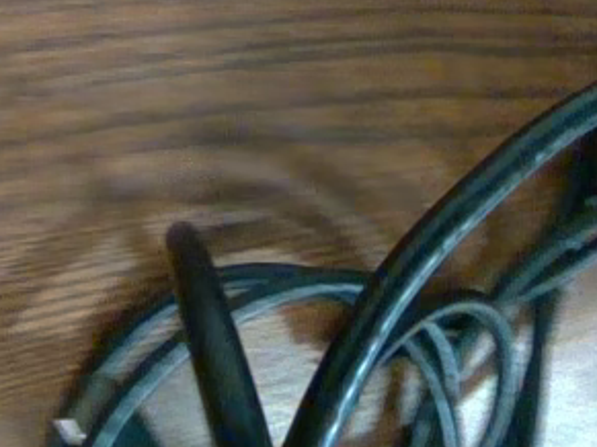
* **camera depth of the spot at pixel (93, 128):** 13.4 cm.
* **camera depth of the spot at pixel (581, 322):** 21.9 cm.
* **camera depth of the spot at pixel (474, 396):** 20.1 cm.
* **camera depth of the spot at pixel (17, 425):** 13.6 cm.
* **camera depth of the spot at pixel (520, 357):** 20.6 cm.
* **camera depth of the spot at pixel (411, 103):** 17.1 cm.
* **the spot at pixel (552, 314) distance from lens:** 20.8 cm.
